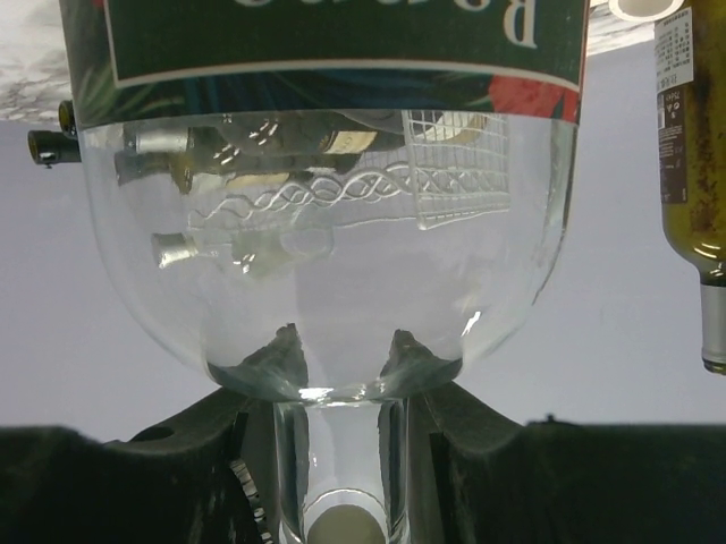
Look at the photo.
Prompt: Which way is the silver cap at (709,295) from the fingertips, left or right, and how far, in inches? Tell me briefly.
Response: About 10.2 inches right, I think.

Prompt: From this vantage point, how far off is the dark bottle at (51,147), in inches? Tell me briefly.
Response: Roughly 15.1 inches from the viewpoint.

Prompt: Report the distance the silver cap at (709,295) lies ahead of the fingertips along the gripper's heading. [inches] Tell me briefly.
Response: Around 4.5 inches forward.

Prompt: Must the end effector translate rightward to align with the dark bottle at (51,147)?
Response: no

